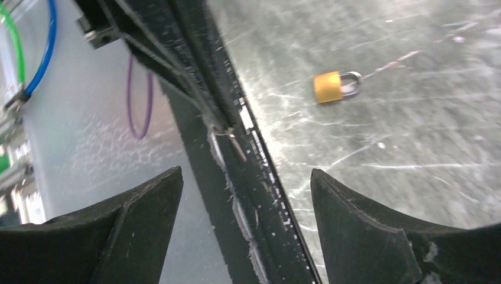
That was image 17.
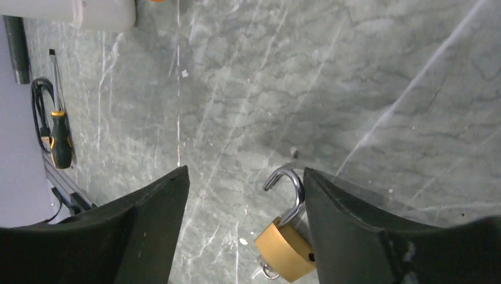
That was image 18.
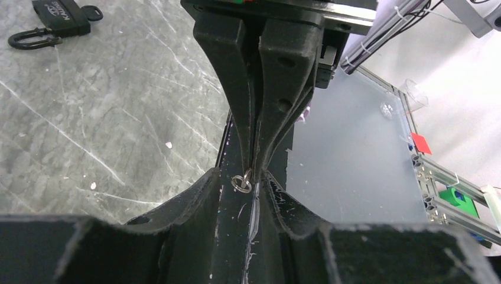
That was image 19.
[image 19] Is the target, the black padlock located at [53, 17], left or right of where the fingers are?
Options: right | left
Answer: left
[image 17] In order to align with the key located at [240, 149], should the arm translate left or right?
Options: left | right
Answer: left
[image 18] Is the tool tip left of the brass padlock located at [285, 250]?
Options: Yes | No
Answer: Yes
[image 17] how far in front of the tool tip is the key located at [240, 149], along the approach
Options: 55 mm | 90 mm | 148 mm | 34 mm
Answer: 148 mm
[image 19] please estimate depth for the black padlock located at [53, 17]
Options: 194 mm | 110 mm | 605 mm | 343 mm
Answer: 343 mm
